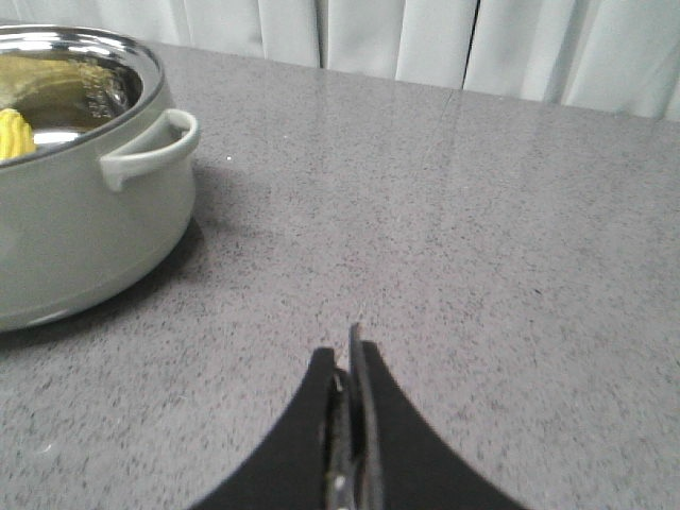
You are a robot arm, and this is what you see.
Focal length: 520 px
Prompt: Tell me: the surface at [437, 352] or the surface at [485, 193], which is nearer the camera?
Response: surface at [437, 352]

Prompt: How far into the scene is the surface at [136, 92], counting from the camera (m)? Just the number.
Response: 0.398

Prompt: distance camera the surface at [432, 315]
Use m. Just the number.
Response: 0.382

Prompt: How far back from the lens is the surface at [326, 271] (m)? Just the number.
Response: 0.415

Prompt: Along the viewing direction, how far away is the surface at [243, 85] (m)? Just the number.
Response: 0.686

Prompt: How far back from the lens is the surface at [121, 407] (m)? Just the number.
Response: 0.318

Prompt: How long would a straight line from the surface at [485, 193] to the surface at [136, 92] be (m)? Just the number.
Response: 0.320

